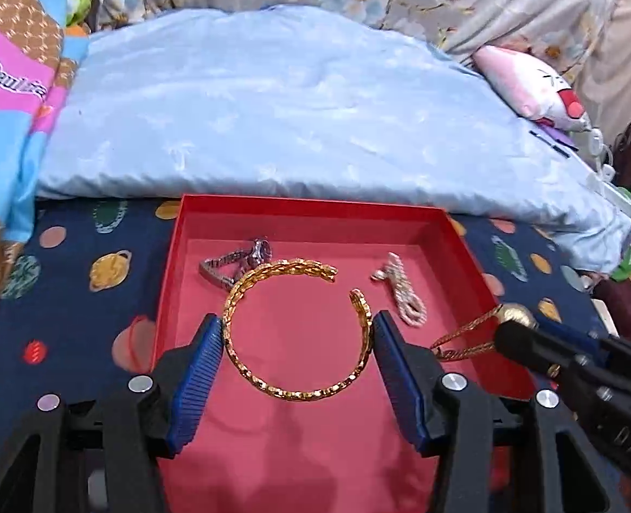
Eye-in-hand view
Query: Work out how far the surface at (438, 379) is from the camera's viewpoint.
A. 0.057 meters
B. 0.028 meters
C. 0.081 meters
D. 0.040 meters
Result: C
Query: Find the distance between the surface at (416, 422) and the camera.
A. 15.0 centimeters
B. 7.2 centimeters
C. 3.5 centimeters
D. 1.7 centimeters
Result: B
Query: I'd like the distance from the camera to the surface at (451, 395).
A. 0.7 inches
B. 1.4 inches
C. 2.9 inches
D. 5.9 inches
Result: C
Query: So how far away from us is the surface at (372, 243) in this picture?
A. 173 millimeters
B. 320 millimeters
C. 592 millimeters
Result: B
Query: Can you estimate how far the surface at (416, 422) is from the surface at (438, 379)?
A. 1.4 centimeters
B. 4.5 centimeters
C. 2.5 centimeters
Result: A
